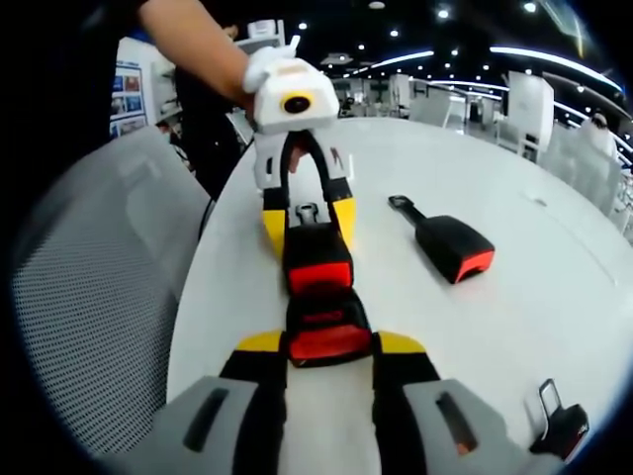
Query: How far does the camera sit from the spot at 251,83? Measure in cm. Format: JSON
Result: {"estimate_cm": 14.0}
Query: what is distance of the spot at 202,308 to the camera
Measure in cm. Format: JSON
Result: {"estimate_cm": 15.5}
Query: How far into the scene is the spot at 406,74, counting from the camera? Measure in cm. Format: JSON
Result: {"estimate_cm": 410.5}
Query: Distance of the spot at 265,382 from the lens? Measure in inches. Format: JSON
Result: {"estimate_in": 2.4}
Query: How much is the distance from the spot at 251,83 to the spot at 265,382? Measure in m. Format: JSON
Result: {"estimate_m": 0.215}
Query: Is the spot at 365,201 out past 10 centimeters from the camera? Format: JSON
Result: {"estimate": true}
